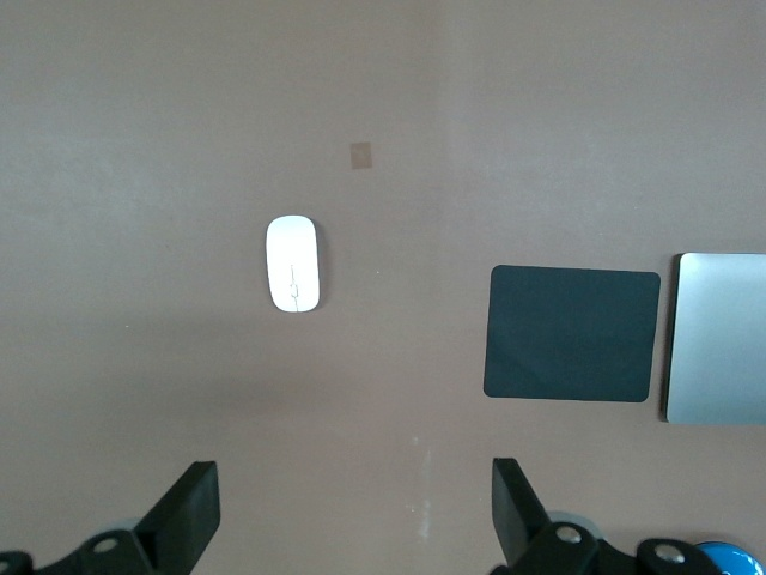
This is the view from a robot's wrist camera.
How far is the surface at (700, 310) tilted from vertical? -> About 90°
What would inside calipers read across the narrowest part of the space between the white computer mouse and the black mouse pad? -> About 20.3cm
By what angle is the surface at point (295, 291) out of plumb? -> About 89°
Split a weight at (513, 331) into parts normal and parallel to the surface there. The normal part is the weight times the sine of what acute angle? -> About 90°
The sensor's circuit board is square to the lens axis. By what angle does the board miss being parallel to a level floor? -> About 7°
